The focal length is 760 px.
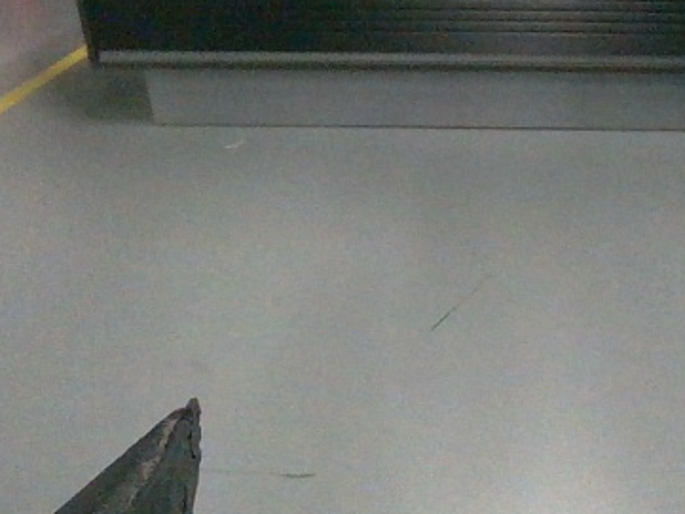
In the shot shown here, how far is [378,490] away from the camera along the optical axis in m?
0.833

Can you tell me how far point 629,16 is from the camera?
58.41 inches

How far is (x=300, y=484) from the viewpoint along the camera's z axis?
85.3 cm

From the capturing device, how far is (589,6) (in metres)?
1.488

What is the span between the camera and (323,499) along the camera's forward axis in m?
0.829

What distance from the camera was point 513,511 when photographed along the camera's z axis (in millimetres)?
790

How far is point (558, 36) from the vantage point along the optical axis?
153.1cm
